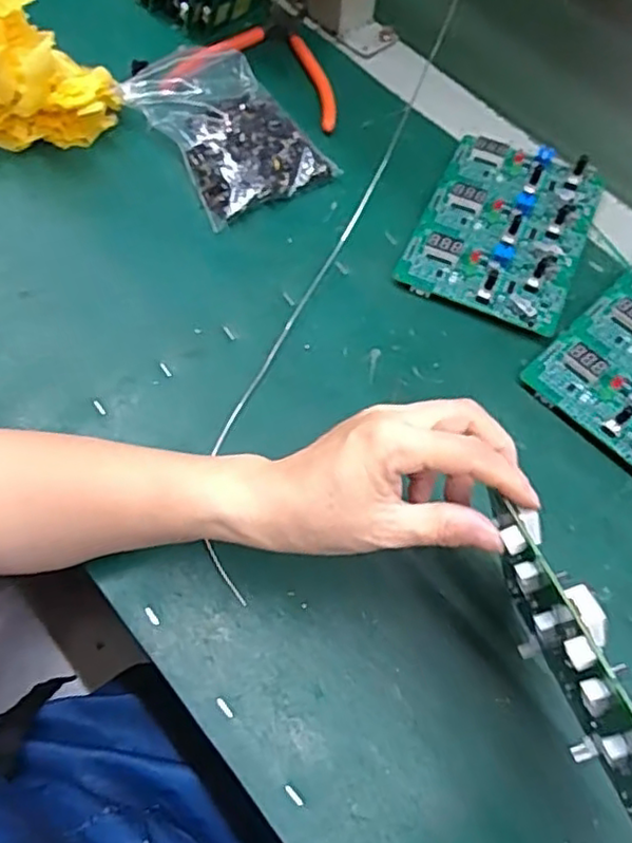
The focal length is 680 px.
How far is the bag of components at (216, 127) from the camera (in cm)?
49.1
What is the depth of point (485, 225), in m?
0.450
